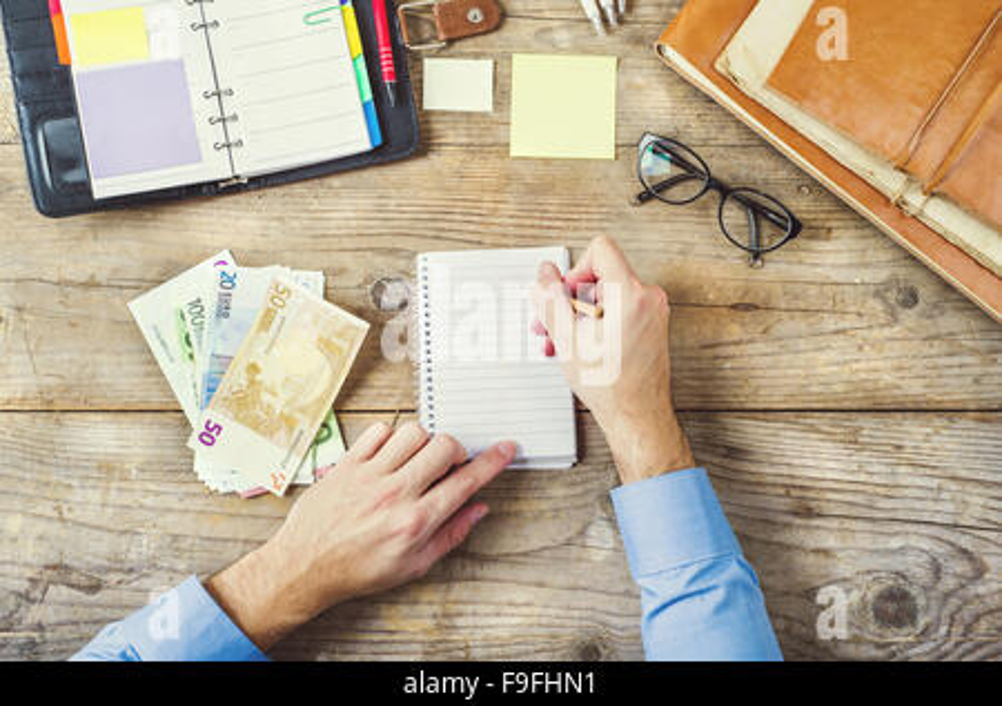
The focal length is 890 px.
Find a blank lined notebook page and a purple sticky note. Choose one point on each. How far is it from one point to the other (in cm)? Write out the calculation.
Blank lined notebook page: pixel (490, 355), depth ≈ 60.2 cm
Purple sticky note: pixel (136, 119), depth ≈ 59.9 cm
Difference across the image ≈ 28.6 cm
Depth difference = 60.2 − 59.9 = 0.3 cm
Straight-line distance = √(difference across the image² + depth difference²) = √(28.6² + 0.3²) = 28.6 cm
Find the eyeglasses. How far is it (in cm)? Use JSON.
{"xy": [735, 206], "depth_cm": 61.8}
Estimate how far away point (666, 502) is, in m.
0.549
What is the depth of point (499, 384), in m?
0.599
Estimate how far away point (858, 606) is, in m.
0.593
